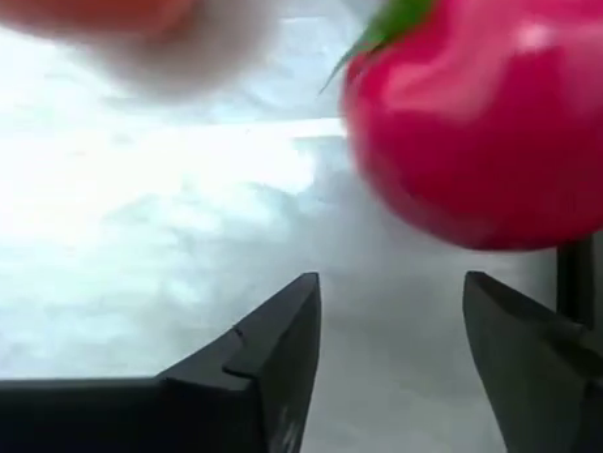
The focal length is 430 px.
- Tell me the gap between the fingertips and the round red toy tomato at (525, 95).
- The separation between the fingertips and the round red toy tomato at (525, 95) measures 6.1 centimeters.
